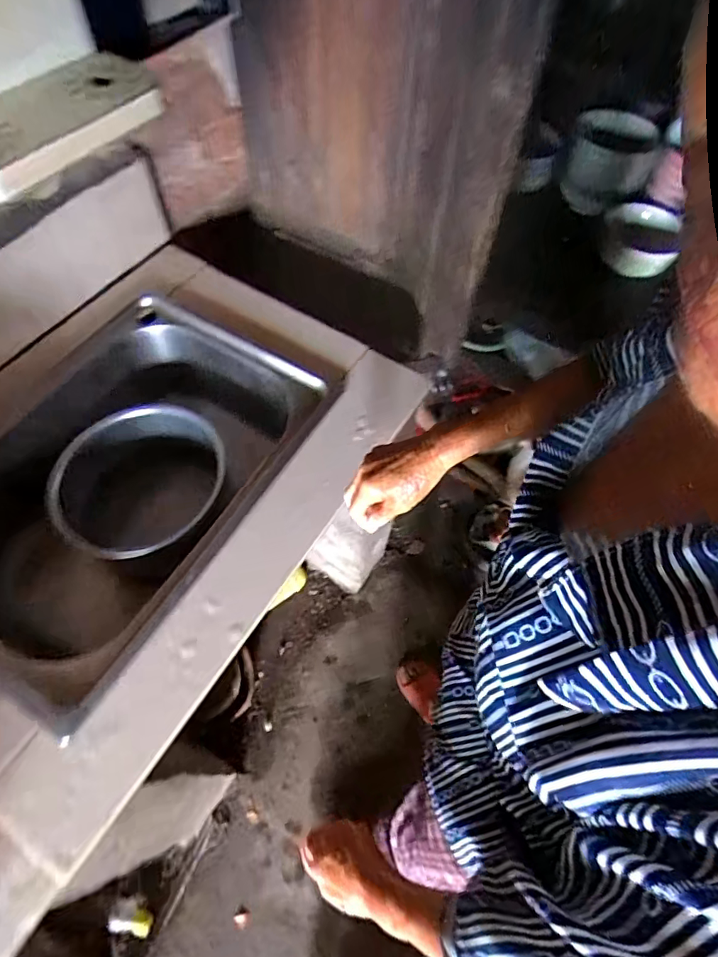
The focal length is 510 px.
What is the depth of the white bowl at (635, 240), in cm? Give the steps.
Opposite edges: (600, 240), (679, 240)
True span ~ 13.5 cm
Span in the image = 679 - 600 = 79 px
Distance = focal length * true span / span in the image = 510 * 13.5 / 79 = 87.2 cm
